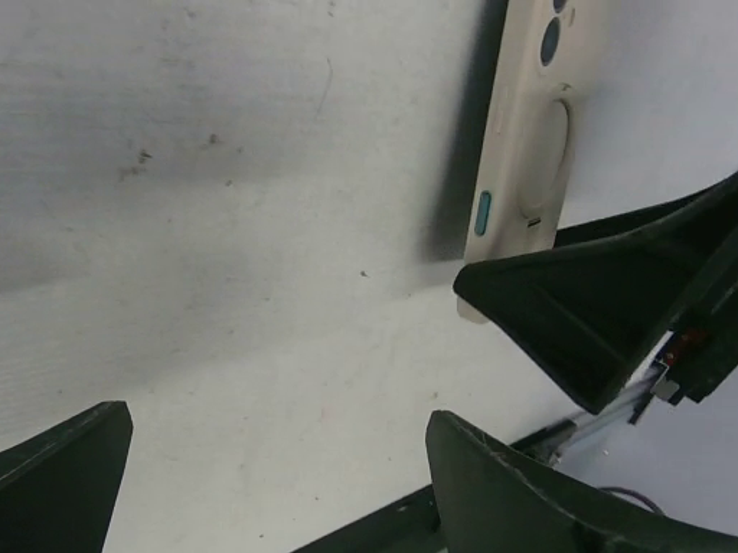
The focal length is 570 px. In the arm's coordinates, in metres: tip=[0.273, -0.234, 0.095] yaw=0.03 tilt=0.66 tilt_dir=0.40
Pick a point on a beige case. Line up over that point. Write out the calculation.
Beige case: at (536, 101)
Going straight down, the gripper lands at: (153, 287)
Gap right in the image ≈ 0.170 m
Gap up in the image ≈ 0.043 m
Image right, in the arm's axes = (cos(yaw), sin(yaw)) = (cos(0.03), sin(0.03)) = (1.000, 0.030)
Image up, in the arm's axes = (-sin(yaw), cos(yaw)) = (-0.030, 1.000)
Move = gap right × image right + gap up × image up = 0.170 × (1.000, 0.030) + 0.043 × (-0.030, 1.000) = (0.169, 0.048) m
Target = tip + move = (0.273, -0.234) + (0.169, 0.048) = (0.442, -0.186) m
Length of the move = √(0.169² + 0.048²) = 0.176 m
Lined up already (within 0.02 m)? 0.176 ≥ 0.02, so no
